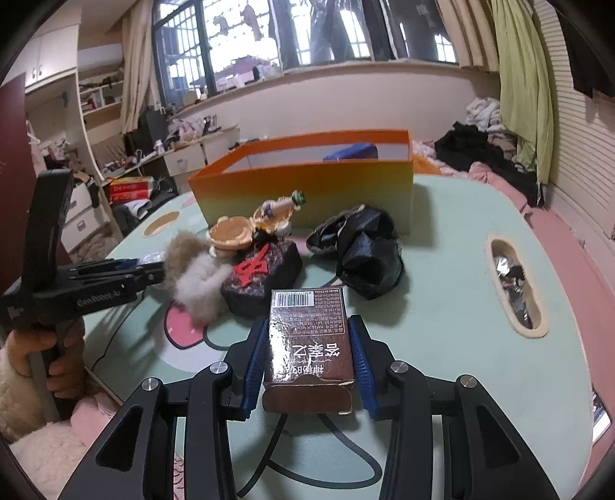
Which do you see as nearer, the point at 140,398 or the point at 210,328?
the point at 140,398

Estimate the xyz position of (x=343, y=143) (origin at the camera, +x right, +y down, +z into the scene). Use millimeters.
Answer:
(47, -151, 274)

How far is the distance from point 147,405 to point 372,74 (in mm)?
1569

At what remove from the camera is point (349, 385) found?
0.292 feet

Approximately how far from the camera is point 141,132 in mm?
1454

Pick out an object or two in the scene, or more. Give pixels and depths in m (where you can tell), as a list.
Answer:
- brown printed carton (307, 346): 0.102 m
- figurine (268, 215): 0.174 m
- red character (251, 267): 0.153 m
- black plastic bag (365, 250): 0.126 m
- orange box (307, 189)

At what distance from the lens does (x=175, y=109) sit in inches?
60.81

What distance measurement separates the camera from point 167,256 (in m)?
0.172

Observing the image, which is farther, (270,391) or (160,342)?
(160,342)

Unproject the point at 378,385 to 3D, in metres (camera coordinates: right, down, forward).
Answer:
(0.024, 0.041, 0.068)

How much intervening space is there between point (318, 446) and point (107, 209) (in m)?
2.001

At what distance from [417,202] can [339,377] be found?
8.17 inches

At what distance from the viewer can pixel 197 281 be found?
0.157 metres

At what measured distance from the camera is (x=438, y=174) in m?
0.292

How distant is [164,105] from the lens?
1.536 metres

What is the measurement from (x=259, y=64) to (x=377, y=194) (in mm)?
1723

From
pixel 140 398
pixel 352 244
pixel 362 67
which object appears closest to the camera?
pixel 140 398

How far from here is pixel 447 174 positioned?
59.3 centimetres
